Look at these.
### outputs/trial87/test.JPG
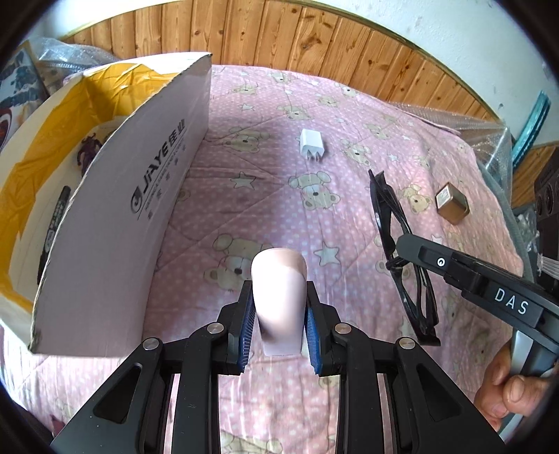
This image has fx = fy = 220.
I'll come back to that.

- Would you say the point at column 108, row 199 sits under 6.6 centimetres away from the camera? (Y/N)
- N
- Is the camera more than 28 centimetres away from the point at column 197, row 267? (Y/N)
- N
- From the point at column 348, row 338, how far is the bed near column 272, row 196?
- roughly 18.8 centimetres
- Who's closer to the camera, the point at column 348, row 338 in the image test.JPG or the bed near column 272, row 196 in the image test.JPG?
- That's the point at column 348, row 338 in the image test.JPG.
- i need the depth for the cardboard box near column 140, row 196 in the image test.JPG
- That's 12.6 centimetres.
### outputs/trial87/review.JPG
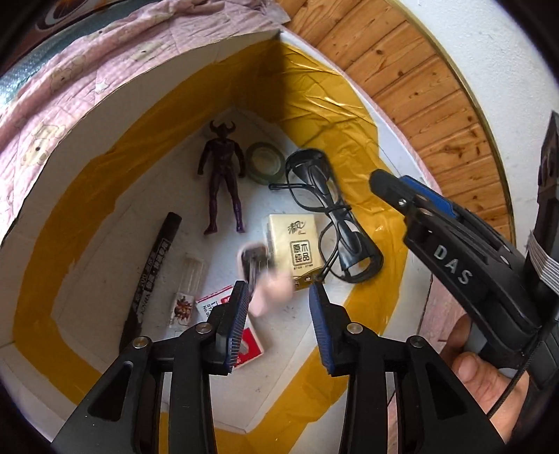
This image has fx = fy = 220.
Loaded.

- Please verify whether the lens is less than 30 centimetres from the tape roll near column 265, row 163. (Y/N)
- Y
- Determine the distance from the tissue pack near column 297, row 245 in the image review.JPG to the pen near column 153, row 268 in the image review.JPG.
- 12.7 centimetres or so.
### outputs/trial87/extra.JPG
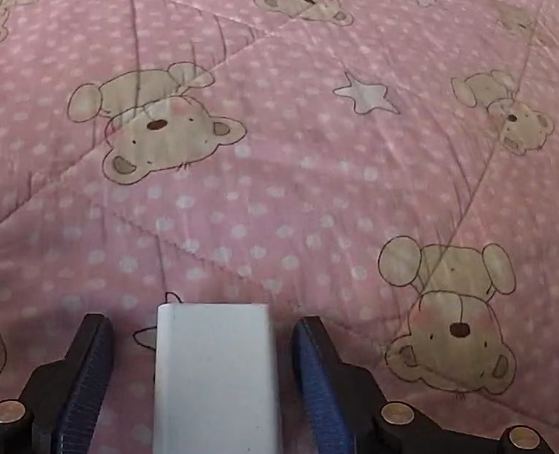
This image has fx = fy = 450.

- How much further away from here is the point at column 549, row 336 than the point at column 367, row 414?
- The point at column 549, row 336 is 6.4 centimetres farther back.
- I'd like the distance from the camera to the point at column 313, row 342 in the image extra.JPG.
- Estimated at 10.9 centimetres.
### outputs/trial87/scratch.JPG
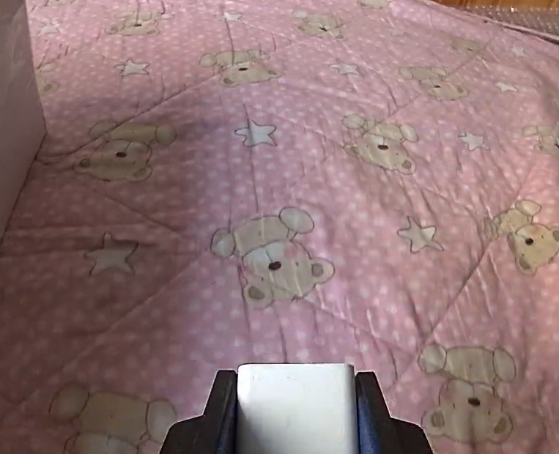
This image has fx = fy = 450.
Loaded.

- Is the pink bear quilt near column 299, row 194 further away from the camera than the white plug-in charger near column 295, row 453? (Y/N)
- Y
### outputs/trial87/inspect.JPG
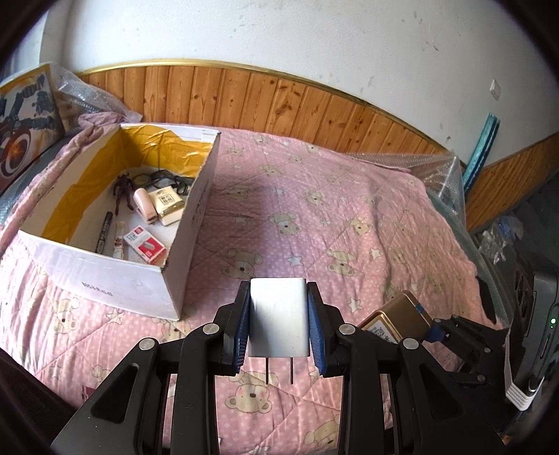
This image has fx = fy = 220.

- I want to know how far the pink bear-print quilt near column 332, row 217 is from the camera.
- Estimated at 46.5 centimetres.
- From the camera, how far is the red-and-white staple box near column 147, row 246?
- The camera is 27.6 centimetres from the red-and-white staple box near column 147, row 246.
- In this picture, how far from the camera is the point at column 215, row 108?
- Depth: 61.4 centimetres.
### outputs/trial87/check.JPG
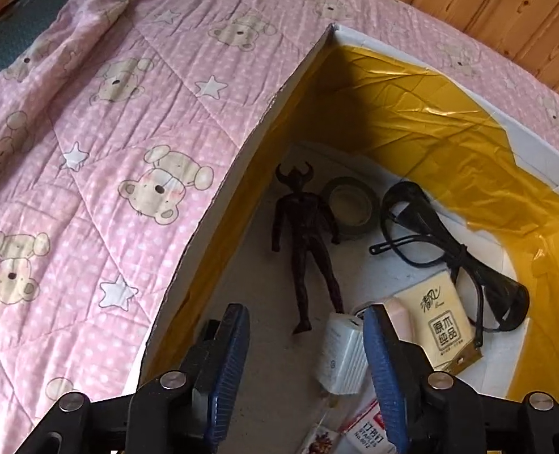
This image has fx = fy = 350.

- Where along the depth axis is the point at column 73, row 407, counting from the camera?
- I'd say 6.6 centimetres.
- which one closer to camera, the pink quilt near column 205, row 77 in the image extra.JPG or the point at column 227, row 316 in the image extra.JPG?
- The point at column 227, row 316 in the image extra.JPG is nearer.
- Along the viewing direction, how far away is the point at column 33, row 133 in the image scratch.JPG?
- It's 25.1 centimetres away.
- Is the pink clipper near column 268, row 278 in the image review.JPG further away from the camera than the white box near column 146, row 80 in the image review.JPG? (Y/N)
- Y
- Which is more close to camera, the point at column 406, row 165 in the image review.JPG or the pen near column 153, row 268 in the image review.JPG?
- Should be the pen near column 153, row 268 in the image review.JPG.
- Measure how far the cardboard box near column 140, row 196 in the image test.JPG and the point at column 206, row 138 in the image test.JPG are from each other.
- It comes to 18.2 centimetres.
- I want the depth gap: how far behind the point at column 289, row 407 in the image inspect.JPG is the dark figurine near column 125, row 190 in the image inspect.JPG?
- By about 14.8 centimetres.
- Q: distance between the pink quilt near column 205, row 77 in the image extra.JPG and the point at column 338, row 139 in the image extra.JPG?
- My estimate is 6.0 centimetres.
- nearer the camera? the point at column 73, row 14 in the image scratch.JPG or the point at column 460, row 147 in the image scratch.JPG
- The point at column 460, row 147 in the image scratch.JPG is nearer.
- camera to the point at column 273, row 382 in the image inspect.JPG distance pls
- I'd say 21.3 centimetres.
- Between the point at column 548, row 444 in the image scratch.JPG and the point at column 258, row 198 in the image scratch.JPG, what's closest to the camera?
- The point at column 548, row 444 in the image scratch.JPG is nearer the lens.
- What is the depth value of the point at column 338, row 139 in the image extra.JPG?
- I'd estimate 17.2 centimetres.
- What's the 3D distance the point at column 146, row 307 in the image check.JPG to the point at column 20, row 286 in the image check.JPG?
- They're about 10.1 centimetres apart.
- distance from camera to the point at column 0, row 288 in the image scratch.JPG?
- I'd estimate 20.3 centimetres.
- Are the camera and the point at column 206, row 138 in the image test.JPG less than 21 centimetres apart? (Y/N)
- N
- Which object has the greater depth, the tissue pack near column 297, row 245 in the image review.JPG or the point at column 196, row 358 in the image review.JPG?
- The more distant is the tissue pack near column 297, row 245 in the image review.JPG.
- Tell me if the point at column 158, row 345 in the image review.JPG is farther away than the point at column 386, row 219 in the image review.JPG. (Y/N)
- N
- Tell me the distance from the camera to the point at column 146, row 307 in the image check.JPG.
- About 21.4 centimetres from the camera.
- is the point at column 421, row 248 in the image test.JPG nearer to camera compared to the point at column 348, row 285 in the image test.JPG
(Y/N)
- Y
